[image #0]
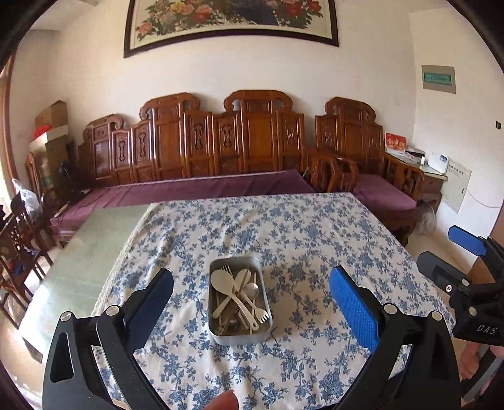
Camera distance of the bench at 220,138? 1371 millimetres
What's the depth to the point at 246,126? 1350 millimetres
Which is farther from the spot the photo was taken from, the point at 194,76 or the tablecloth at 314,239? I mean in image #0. The point at 194,76
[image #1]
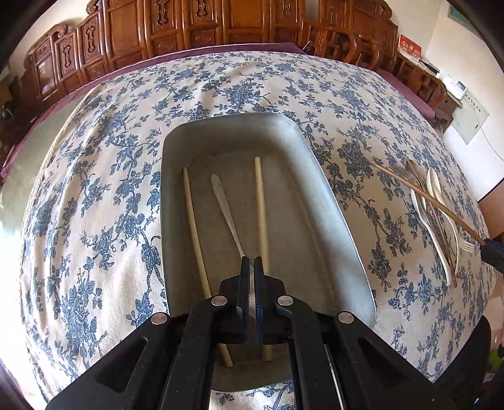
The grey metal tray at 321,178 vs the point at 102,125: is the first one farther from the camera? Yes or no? No
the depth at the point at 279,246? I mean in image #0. 587 millimetres
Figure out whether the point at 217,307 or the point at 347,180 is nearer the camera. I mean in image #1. The point at 217,307
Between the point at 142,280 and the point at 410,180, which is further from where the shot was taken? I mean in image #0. The point at 410,180
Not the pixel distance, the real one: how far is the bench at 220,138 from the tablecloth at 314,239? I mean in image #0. 1097 millimetres
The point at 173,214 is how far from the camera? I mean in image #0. 733 millimetres
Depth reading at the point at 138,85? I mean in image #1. 312 millimetres
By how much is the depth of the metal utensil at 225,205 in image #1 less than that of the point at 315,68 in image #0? 1012 millimetres
